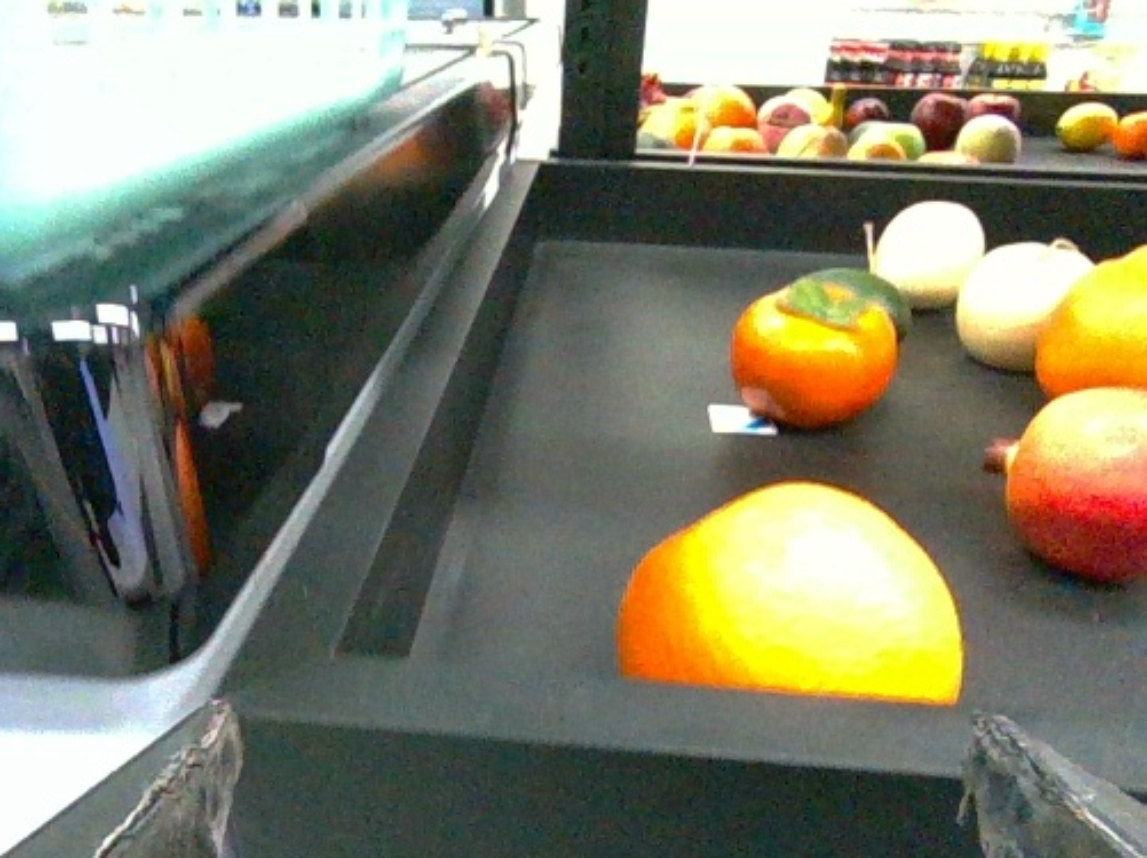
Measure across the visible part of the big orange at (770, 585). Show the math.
Physical span ≈ 8.3 cm
Opposite edges: (632, 575), (954, 599)
Span in the image = √((954 − 632)² + (599 − 575)²) = 323 px
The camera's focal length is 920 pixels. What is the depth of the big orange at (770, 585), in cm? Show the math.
Depth = focal length × physical span ÷ span in the image = 920 × 8.3 ÷ 323 = 23.6 cm
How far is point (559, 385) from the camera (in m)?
0.536
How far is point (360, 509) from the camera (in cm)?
24.9
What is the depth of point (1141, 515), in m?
0.324
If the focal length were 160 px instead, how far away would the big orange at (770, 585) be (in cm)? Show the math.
Depth = focal length × physical span ÷ span in the image = 160 × 8.3 ÷ 323 = 4.1 cm
